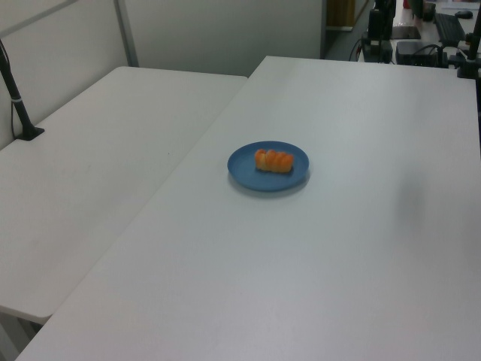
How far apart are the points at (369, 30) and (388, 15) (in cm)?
5.7
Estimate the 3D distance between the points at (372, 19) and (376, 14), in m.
0.013
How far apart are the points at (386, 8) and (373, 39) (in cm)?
7.2
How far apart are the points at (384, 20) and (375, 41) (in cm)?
4.8
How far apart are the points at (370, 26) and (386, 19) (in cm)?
4.7
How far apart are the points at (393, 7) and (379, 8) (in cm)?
4.9
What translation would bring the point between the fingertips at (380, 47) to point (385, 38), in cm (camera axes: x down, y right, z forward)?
-2.8, 1.9, 2.8
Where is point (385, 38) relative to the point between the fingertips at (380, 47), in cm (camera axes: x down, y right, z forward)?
-2.7, 2.1, 2.7
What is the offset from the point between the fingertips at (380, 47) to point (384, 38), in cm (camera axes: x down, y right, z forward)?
-2.8, 1.8, 2.9
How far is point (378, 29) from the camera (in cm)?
96.8
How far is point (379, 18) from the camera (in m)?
0.957
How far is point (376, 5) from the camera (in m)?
0.976
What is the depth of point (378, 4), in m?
0.972
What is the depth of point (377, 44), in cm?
100.3
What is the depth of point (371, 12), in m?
0.961
